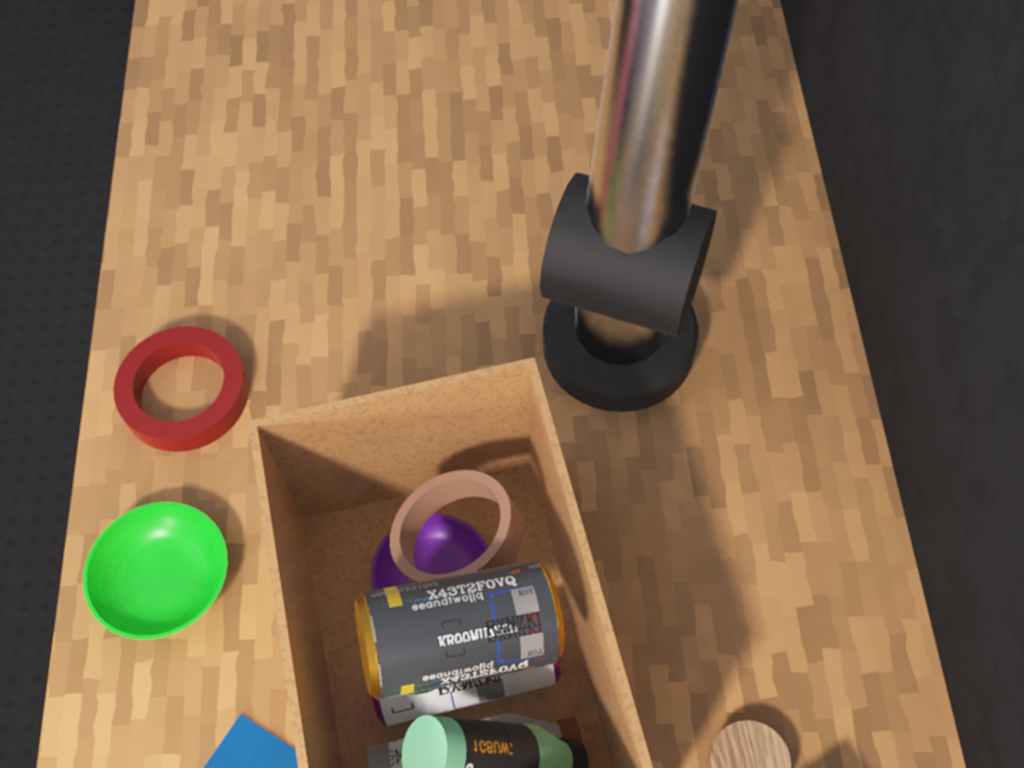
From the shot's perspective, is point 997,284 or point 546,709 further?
point 546,709

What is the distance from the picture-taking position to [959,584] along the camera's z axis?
81.7 cm

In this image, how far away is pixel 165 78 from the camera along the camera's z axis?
1165 mm

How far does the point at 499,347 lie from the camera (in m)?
1.00

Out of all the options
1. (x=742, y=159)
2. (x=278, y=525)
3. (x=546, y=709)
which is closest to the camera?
(x=278, y=525)

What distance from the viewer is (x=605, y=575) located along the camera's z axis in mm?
904

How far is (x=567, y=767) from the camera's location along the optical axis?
765 millimetres

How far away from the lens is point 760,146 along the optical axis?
43.45 inches

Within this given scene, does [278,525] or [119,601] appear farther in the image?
[119,601]

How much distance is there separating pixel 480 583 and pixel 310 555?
0.784ft

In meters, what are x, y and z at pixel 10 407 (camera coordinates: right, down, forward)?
(-0.882, 0.041, 2.040)

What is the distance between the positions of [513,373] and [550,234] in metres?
0.11

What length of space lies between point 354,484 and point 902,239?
0.46 meters

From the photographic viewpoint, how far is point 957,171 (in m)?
0.77

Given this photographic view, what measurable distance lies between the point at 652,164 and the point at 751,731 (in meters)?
0.40

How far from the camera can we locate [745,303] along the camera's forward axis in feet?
3.35

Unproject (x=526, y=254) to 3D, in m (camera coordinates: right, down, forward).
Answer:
(0.013, -0.117, 1.051)
